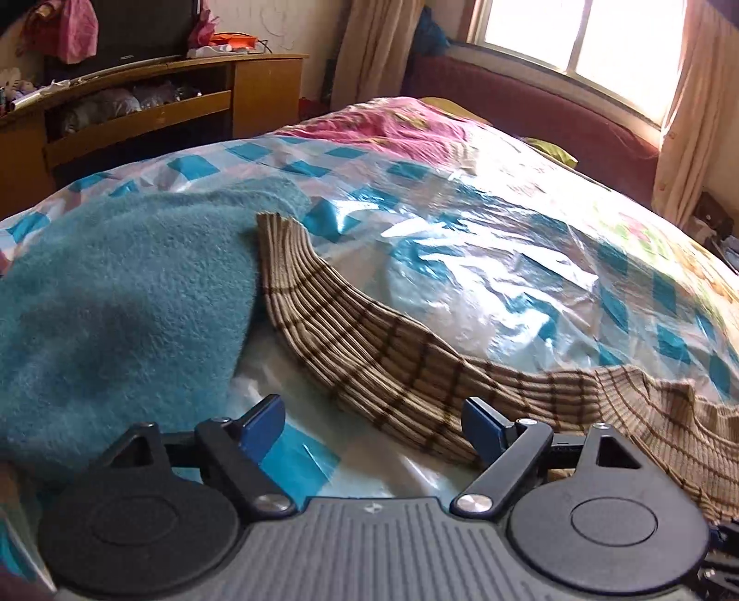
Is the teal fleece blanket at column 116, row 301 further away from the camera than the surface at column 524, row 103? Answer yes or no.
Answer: No
